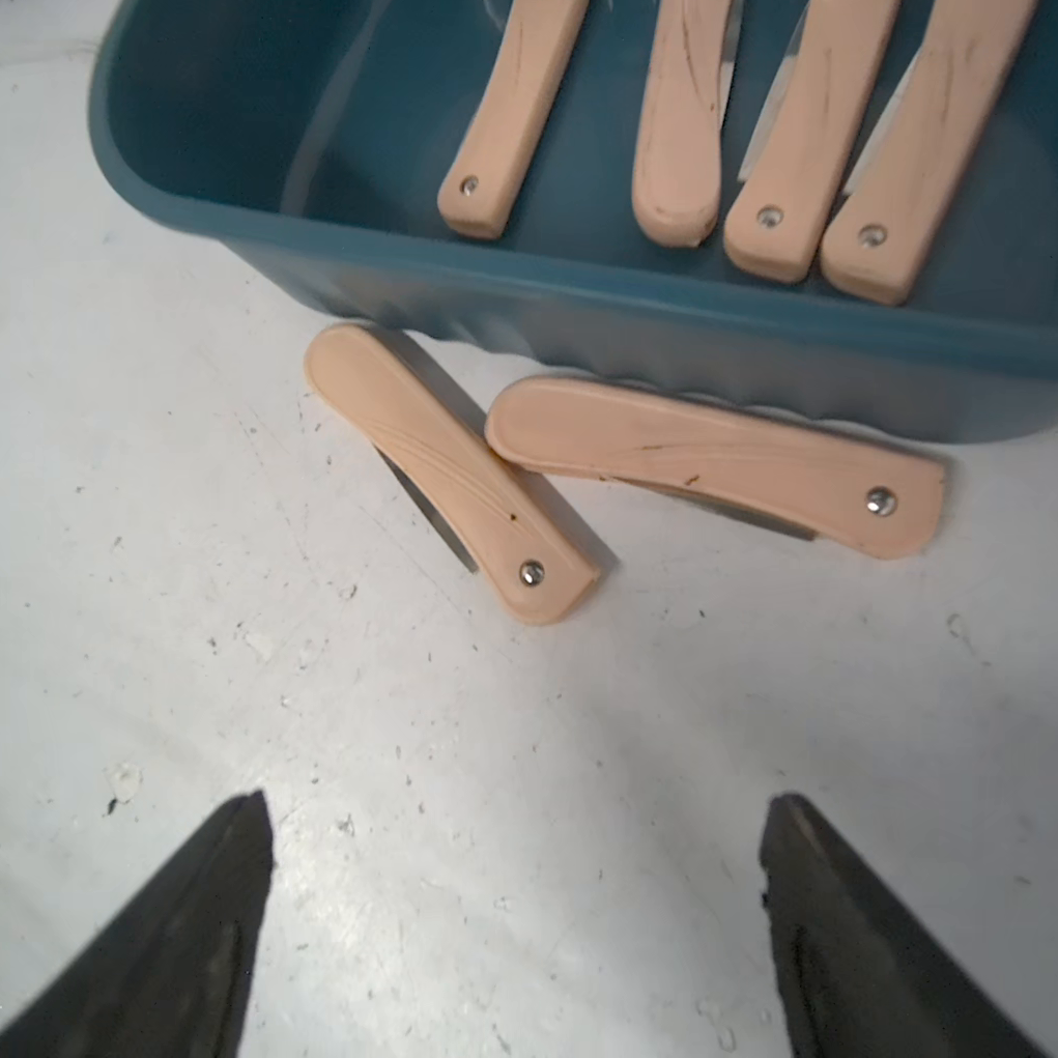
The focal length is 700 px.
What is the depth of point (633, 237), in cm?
18.6
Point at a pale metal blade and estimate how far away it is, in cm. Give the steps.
Pixel: (433, 516)
Endpoints: (385, 454), (476, 571)
Span in pixels = sqrt((476 - 385)^2 + (571 - 454)^2) = 148 px
Actual span ≈ 4.0 cm
Distance from the camera = focal length * actual span / span in pixels = 700 * 4.0 / 148 = 18.9 cm
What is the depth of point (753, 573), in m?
0.153
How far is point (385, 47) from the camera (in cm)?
23.3
